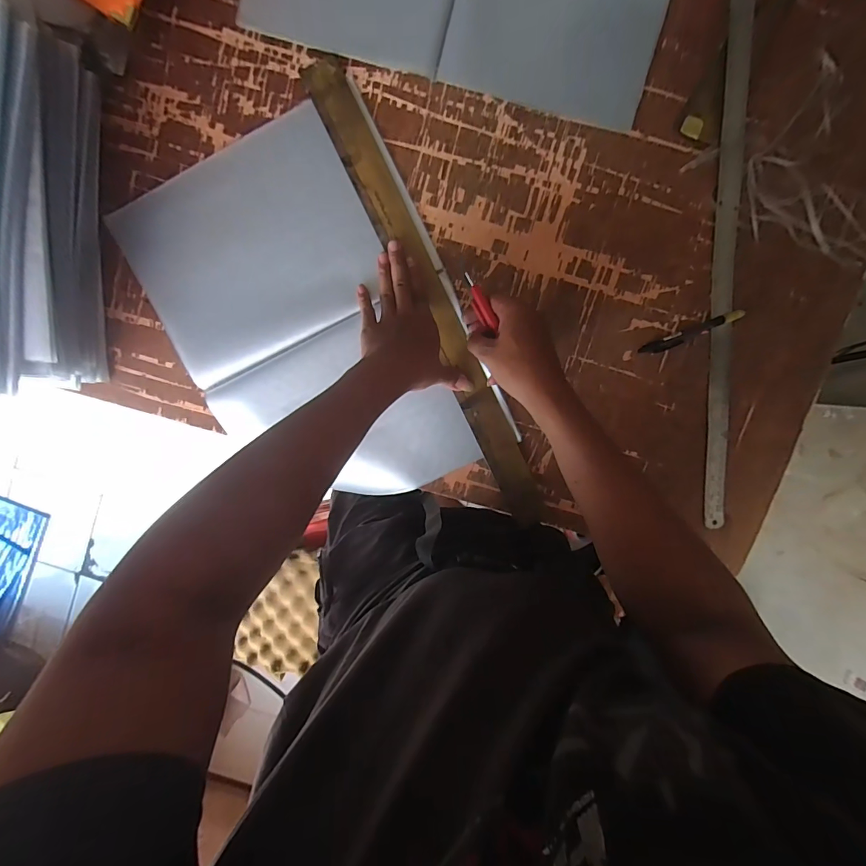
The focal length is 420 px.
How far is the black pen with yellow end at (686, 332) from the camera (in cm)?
50.5
